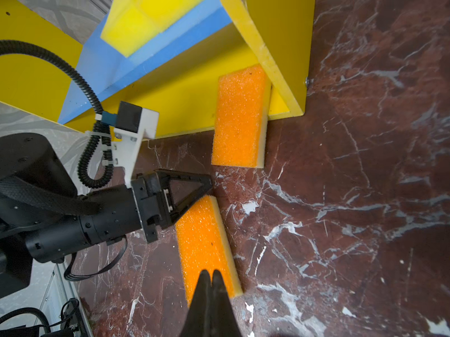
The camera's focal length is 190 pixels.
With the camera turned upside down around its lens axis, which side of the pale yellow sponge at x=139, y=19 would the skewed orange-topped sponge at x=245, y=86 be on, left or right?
left
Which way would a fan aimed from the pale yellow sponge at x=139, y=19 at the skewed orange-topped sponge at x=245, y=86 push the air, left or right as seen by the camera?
right
